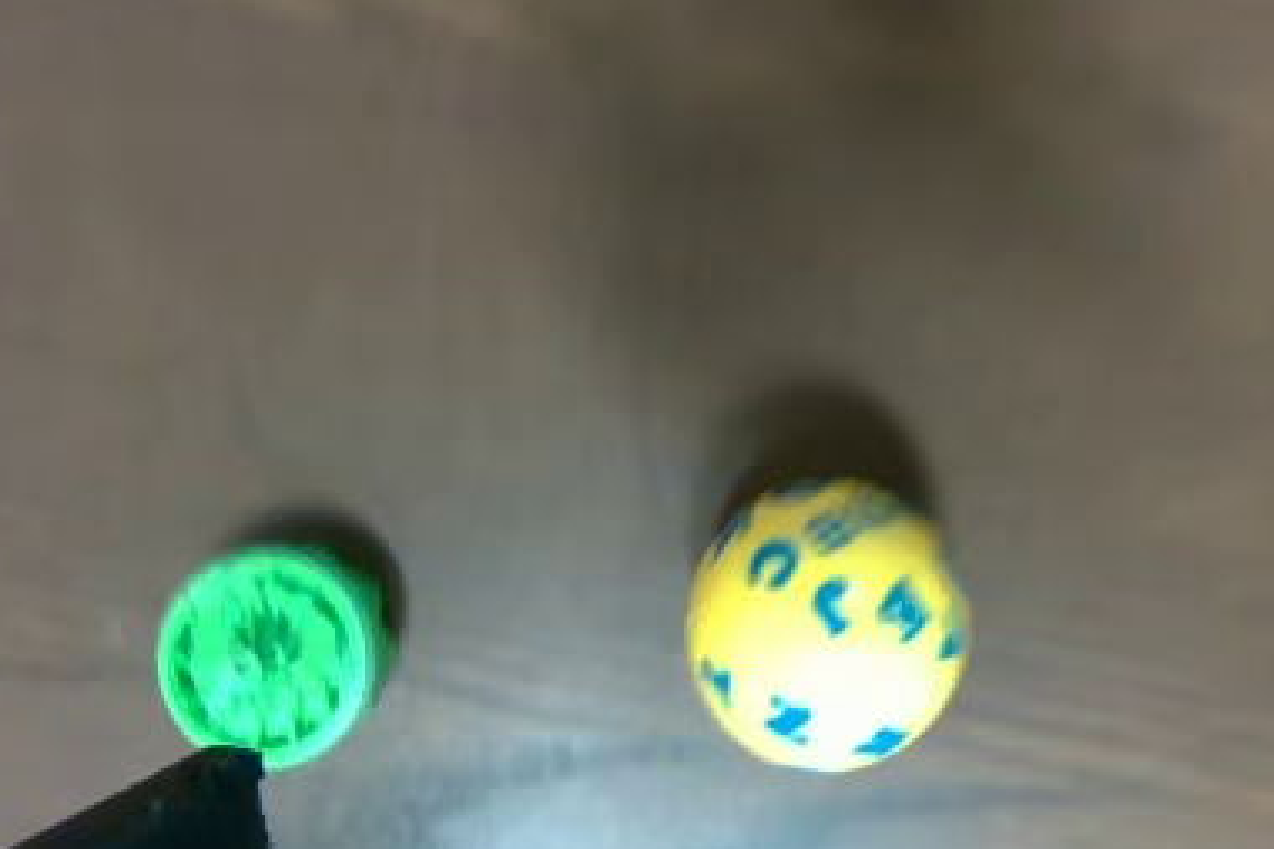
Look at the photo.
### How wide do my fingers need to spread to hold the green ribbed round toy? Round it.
2 inches

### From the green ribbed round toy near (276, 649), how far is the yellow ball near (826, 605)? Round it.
5 inches

